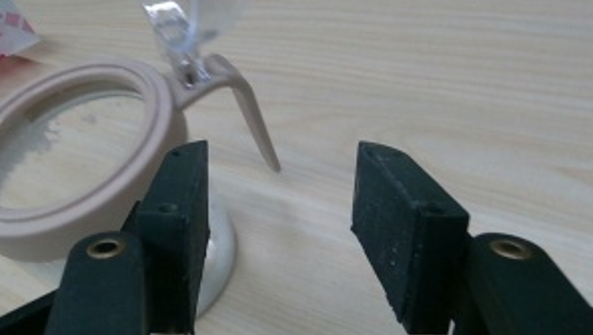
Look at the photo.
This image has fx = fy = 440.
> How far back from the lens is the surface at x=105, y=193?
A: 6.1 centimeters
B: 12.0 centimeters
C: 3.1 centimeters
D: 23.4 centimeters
B: 12.0 centimeters
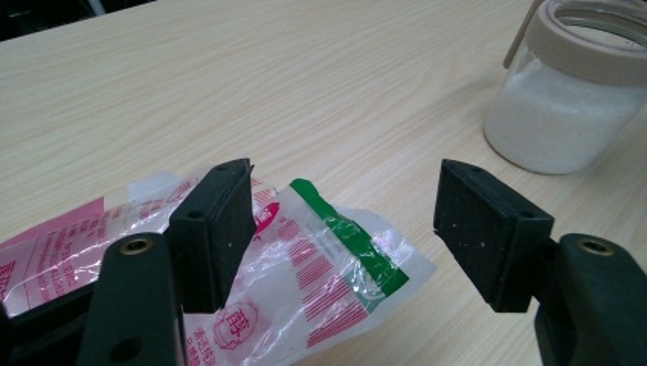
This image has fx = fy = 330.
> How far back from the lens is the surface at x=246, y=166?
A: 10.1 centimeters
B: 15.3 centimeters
A: 10.1 centimeters
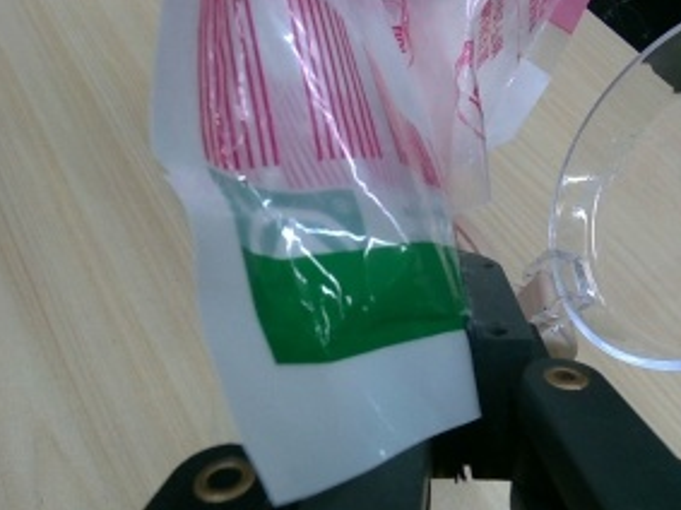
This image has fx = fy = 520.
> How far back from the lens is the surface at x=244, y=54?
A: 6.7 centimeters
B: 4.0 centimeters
A: 6.7 centimeters
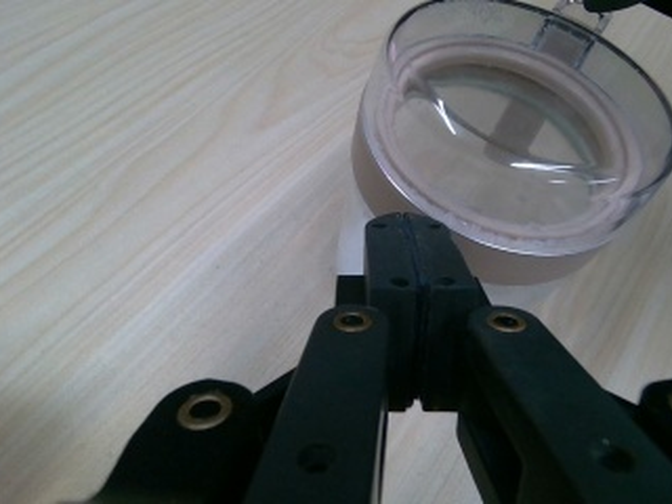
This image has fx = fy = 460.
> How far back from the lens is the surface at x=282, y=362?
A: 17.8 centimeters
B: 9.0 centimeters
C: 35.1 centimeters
A: 17.8 centimeters
